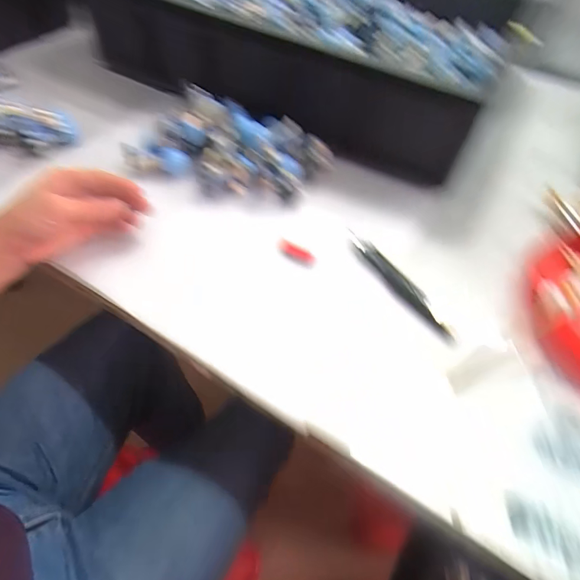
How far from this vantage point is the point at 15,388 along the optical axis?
462mm

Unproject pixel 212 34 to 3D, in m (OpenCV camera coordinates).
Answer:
(-0.090, -0.297, 0.424)

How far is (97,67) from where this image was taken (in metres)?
0.614

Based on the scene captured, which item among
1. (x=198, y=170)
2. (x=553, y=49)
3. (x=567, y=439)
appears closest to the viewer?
(x=567, y=439)

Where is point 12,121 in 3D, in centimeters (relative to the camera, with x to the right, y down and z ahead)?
(-33.6, -20.4, 44.2)

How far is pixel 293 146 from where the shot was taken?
0.423m

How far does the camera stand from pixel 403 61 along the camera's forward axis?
60.1cm

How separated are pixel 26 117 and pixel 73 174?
0.628ft

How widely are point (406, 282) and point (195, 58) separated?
403 millimetres

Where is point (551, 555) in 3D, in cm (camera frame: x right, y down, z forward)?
(16.6, 16.8, 23.1)

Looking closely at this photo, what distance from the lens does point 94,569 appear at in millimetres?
345

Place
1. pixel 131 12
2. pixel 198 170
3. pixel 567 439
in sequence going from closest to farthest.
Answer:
pixel 567 439 → pixel 198 170 → pixel 131 12

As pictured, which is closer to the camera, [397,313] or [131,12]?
[397,313]

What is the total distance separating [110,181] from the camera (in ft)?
1.118

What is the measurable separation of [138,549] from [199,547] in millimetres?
59

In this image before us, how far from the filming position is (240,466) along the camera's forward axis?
424 millimetres

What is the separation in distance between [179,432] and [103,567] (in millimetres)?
199

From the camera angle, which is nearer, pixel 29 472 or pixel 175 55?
pixel 29 472

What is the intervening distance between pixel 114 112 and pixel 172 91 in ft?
0.295

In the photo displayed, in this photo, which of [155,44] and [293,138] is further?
[155,44]

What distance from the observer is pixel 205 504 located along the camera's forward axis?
39.3cm

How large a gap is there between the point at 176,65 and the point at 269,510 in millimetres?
1031

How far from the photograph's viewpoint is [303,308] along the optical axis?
375 millimetres
